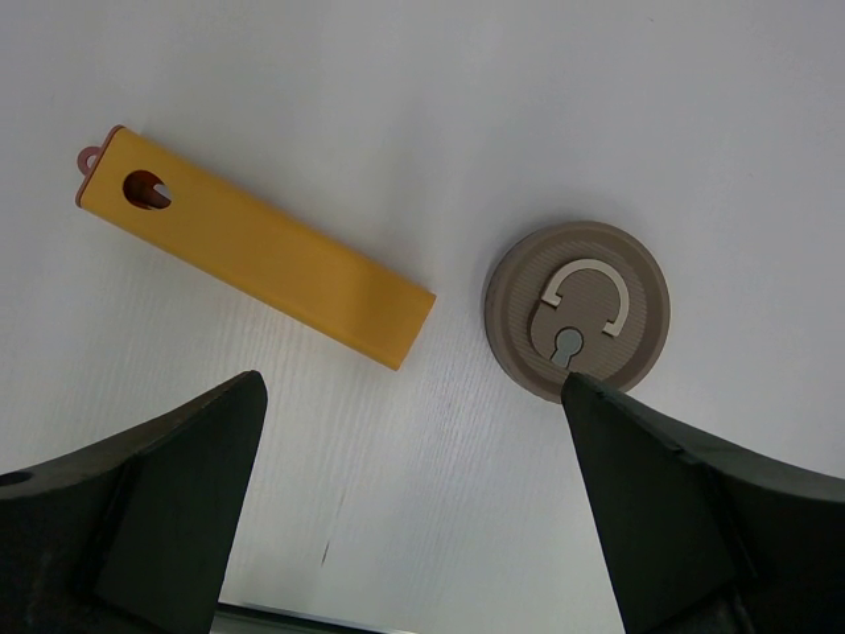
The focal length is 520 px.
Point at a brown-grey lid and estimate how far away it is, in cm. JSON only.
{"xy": [576, 303], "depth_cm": 31.6}
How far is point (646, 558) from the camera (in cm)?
9.9
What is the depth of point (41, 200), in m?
0.29
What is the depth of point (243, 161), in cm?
30.6
